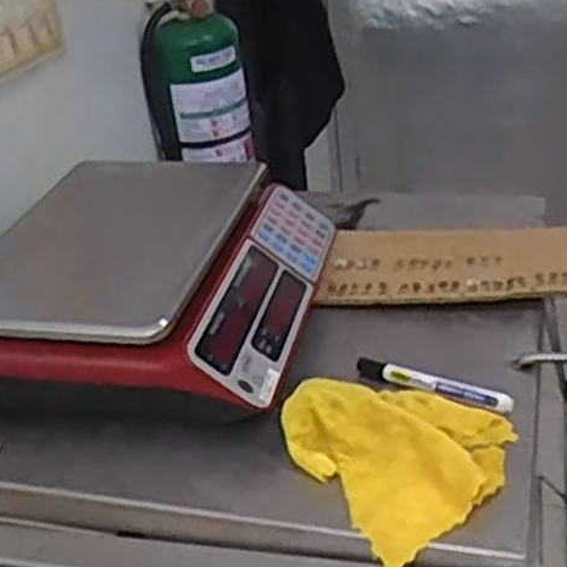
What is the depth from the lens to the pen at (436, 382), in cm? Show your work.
Opposite edges: (356, 366), (514, 405)
True size across the line of sight: about 14.1 cm
Size in the image = sqrt((514 - 356)^2 + (405 - 366)^2) = 163 px
Focal length: about 900 px
Distance = focal length * true size / size in the image = 900 * 14.1 / 163 = 77.9 cm
